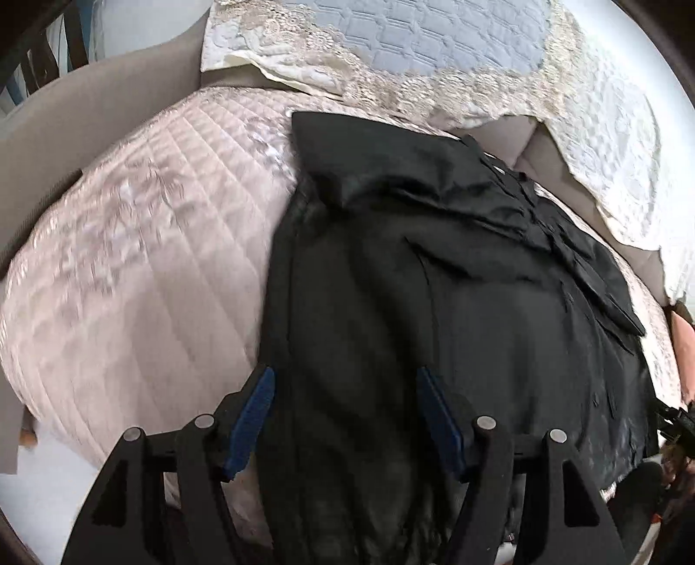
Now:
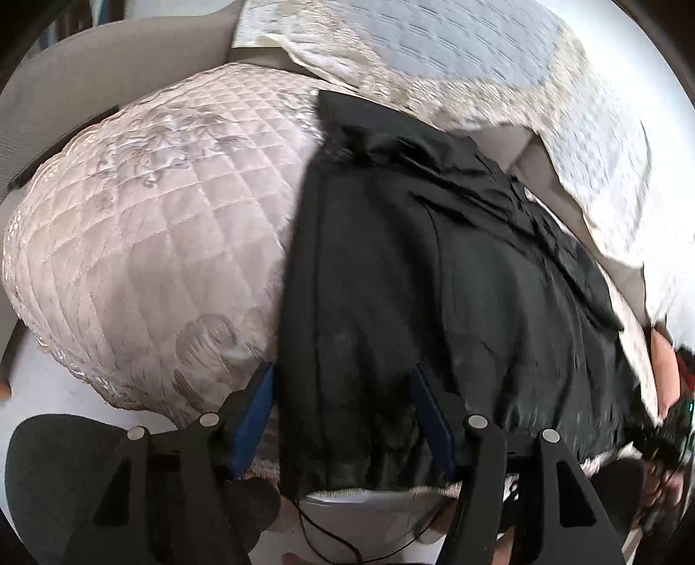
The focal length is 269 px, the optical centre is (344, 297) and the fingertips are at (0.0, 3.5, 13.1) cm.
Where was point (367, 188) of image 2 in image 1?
[351, 249]
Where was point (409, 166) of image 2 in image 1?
[403, 200]
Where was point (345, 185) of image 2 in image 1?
[320, 259]
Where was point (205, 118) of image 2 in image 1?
[163, 179]
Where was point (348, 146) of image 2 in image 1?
[321, 199]
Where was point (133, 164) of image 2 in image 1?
[91, 260]
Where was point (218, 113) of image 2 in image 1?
[177, 168]
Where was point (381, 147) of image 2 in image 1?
[362, 193]
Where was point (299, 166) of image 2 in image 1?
[265, 233]
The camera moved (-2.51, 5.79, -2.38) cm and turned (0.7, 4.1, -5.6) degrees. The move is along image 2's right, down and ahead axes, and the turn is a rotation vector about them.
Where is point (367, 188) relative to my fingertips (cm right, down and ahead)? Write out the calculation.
Same point in image 1: (351, 249)
Lens distortion: too large to triangulate
Estimated depth ≈ 18.8 cm
Right of the camera ≈ 1.7 cm
Down from the camera ≈ -8.1 cm
From the fingertips = (right, down, depth) − fingertips = (1.7, -8.1, 18.8) − (0.0, 3.5, 13.1) = (1.7, -11.6, 5.7) cm
Would the fingertips close on that exact spot? no
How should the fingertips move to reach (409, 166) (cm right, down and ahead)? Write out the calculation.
Same point in image 1: (403, 200)
Lens distortion: too large to triangulate
Estimated depth ≈ 24.9 cm
Right of the camera ≈ 6.7 cm
Down from the camera ≈ -13.5 cm
From the fingertips = (right, down, depth) − fingertips = (6.7, -13.5, 24.9) − (0.0, 3.5, 13.1) = (6.7, -17.0, 11.8) cm
Would the fingertips close on that exact spot? no
